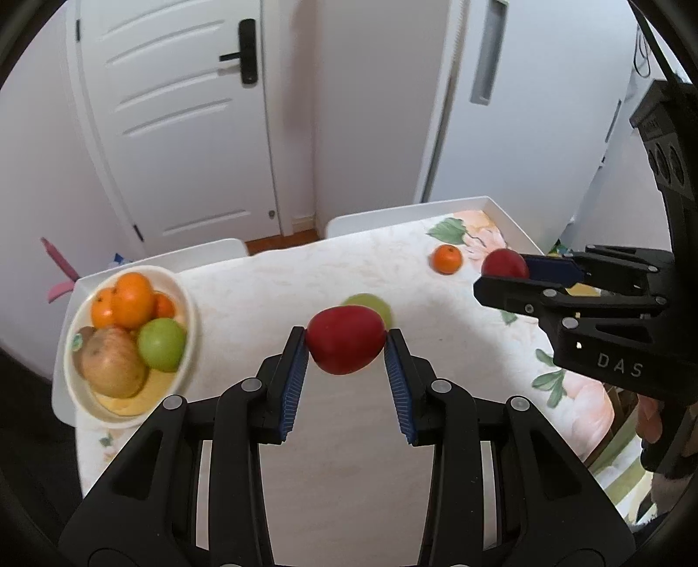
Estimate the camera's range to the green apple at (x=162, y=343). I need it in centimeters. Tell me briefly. About 18.8 cm.
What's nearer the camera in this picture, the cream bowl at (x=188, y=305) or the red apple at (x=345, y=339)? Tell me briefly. The red apple is the nearer one.
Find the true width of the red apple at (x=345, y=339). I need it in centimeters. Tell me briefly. Best guess: 3.3 cm.
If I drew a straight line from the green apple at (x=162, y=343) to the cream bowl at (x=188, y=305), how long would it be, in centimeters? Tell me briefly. Around 5.4 cm.
